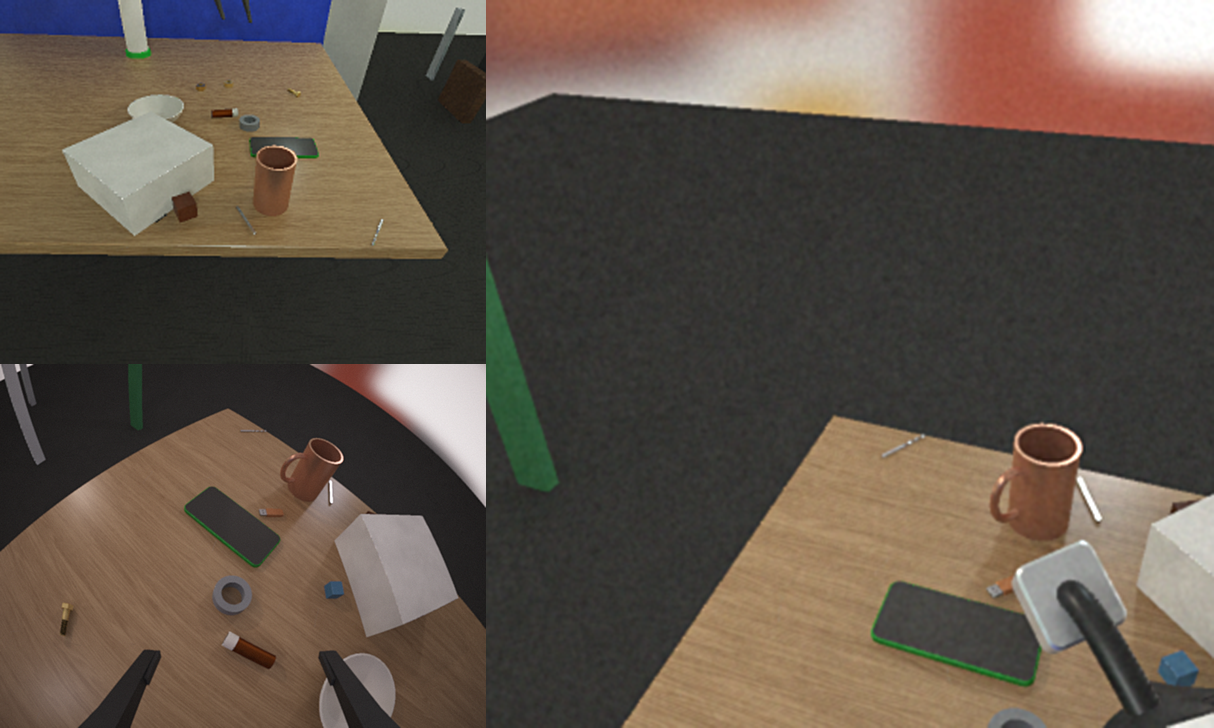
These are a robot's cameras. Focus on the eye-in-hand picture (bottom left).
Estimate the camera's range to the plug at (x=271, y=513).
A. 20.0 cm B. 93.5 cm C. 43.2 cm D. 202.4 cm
C. 43.2 cm
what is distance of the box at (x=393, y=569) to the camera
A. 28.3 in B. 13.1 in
B. 13.1 in
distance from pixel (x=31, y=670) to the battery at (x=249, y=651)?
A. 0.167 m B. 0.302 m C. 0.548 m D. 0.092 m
B. 0.302 m
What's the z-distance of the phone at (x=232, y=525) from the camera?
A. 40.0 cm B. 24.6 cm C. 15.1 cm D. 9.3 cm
A. 40.0 cm
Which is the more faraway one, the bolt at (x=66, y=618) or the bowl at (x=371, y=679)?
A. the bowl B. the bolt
A. the bowl
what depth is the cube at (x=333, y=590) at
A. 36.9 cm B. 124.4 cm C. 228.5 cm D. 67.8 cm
A. 36.9 cm
